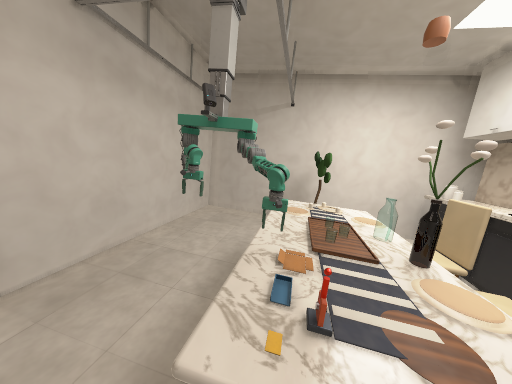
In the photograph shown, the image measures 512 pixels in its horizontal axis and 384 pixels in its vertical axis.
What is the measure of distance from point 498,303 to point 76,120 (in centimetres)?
359.5

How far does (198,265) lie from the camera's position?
2.103m

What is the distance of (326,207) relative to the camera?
2128mm

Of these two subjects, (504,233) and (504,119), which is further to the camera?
(504,119)

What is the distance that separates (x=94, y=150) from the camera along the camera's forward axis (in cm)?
193.2

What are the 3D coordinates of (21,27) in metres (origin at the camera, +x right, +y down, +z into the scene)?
(-1.686, -1.182, 1.345)

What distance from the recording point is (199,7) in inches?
91.01

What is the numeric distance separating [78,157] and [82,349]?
1.593m

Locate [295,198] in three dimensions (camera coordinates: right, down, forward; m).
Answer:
(0.871, 0.143, 4.122)

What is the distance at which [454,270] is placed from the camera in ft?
5.411

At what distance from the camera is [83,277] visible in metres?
1.728

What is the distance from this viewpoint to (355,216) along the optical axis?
75.07 inches

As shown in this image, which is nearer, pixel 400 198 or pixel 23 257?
pixel 23 257

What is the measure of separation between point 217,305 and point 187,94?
353.4cm

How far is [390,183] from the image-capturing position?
3654 mm

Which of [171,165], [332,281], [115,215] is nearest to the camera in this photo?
[332,281]

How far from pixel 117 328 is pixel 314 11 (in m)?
3.572

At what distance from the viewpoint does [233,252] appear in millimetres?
2471

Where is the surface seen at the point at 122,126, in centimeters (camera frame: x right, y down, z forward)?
(-156.3, -76.7, 219.0)

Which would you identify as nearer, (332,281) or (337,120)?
(332,281)

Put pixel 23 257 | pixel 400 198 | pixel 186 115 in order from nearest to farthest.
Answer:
1. pixel 186 115
2. pixel 23 257
3. pixel 400 198

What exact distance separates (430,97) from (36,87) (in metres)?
5.223

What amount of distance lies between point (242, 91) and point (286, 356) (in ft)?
14.558
